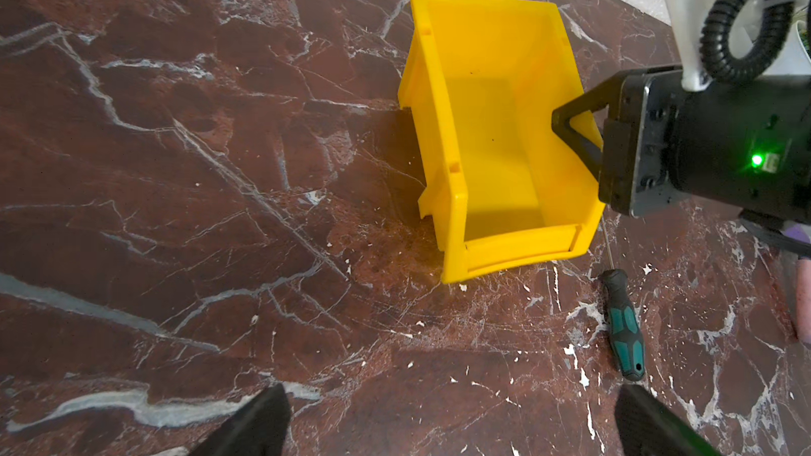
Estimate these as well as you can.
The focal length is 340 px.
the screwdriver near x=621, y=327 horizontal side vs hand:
right
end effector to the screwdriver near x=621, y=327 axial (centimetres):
15.7
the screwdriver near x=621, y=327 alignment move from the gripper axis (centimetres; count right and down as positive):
(14.7, 12.6)
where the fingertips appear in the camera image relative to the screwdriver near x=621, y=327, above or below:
below
